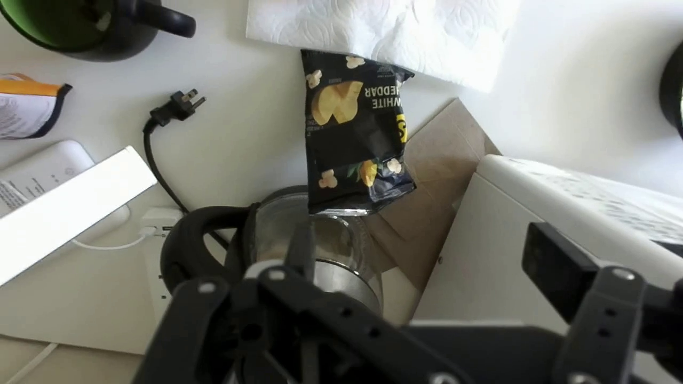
the packet at column 355, row 128 z distance from camera (centimetres): 37.9
straight-line distance the packet at column 355, row 128 to the kettle at column 342, row 280 (centimetres): 14.8
est. distance point column 263, row 113 to point column 474, row 241 (centimetres): 27.7
farther object (point column 12, row 310 | the kettle at column 342, row 280): point column 12, row 310
depth to point column 544, row 46 (centimetres): 44.5
distance camera to point column 474, row 241 (centimetres): 44.0
point column 263, row 113 z distance from camera (centimetres): 43.9
